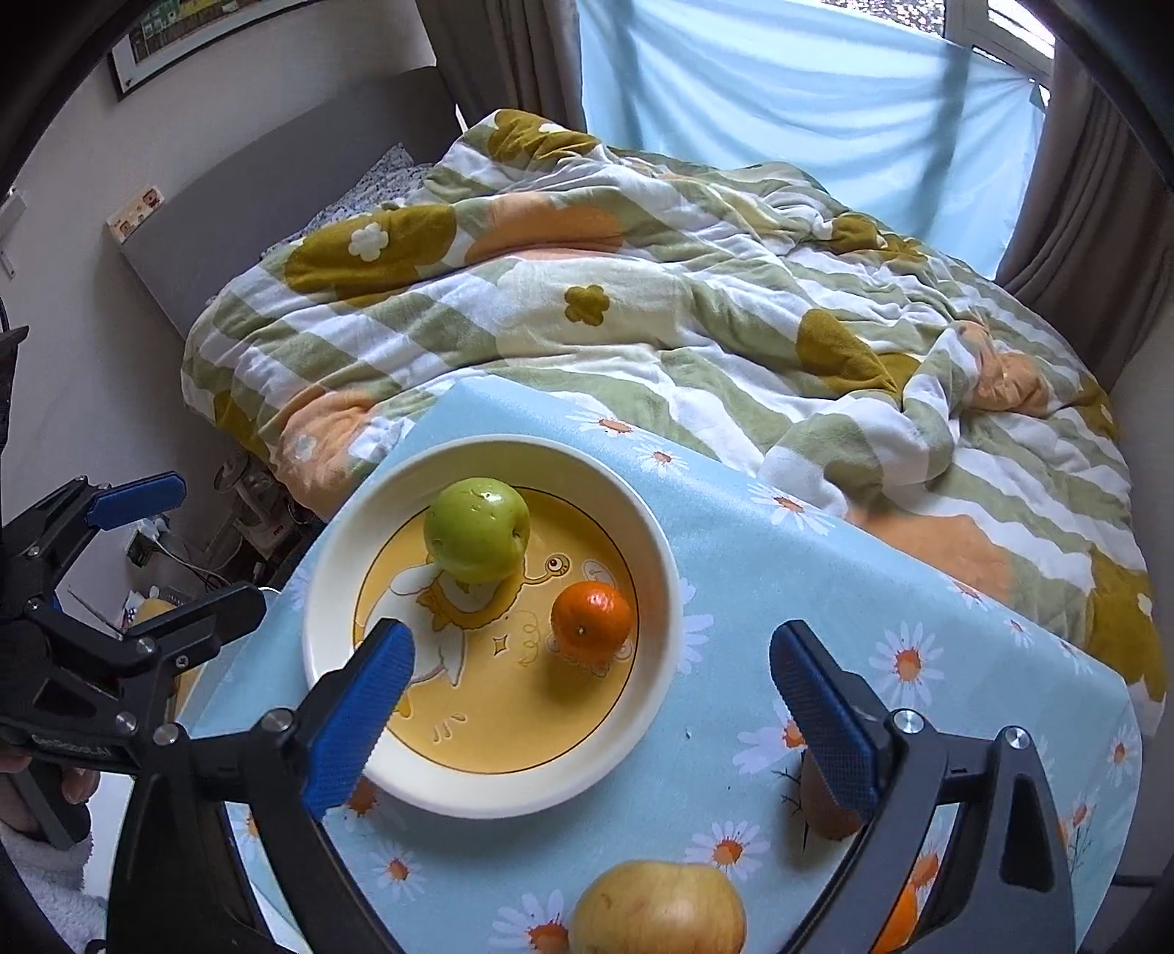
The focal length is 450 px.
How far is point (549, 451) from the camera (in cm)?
24.5
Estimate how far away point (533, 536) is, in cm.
25.1
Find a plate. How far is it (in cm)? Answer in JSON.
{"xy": [660, 587], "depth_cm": 20.5}
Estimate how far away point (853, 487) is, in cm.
39.8
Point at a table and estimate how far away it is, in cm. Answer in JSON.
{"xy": [916, 587], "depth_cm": 21.7}
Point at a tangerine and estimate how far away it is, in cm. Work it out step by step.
Position in the image: (591, 621)
Opposite edges: (554, 602), (626, 642)
Size in the image = √((626 - 554)² + (642 - 602)²) = 82 px
Actual size ≈ 3.8 cm
Distance = focal length · actual size / size in the image = 450 · 3.8 / 82 = 20.9 cm
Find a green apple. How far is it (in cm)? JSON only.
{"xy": [478, 529], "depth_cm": 20.6}
